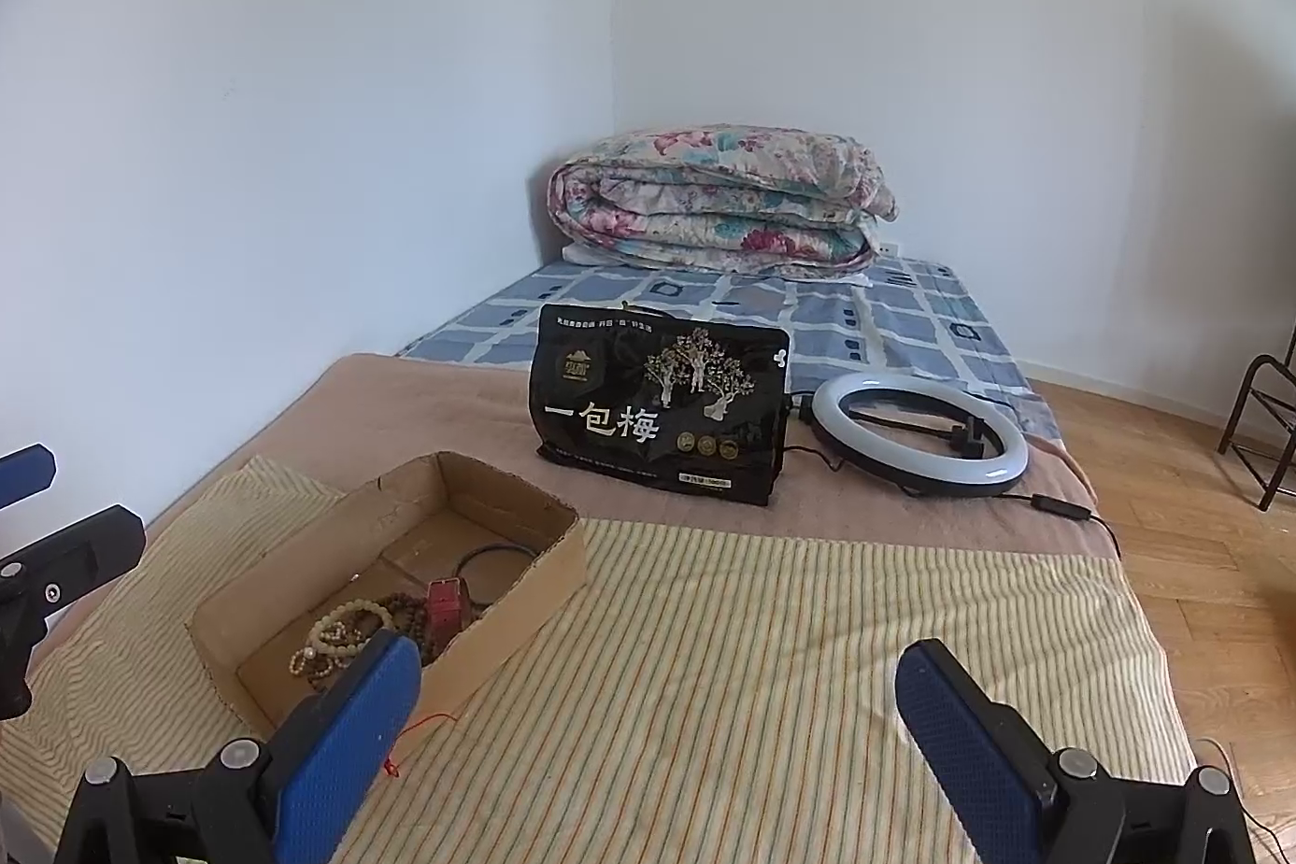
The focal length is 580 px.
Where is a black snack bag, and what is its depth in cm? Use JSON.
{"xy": [666, 403], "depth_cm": 50.3}
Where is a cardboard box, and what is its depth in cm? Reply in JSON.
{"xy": [396, 533], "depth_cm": 44.6}
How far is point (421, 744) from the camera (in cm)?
30.0
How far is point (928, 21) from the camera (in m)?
1.078
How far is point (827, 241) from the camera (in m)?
1.111
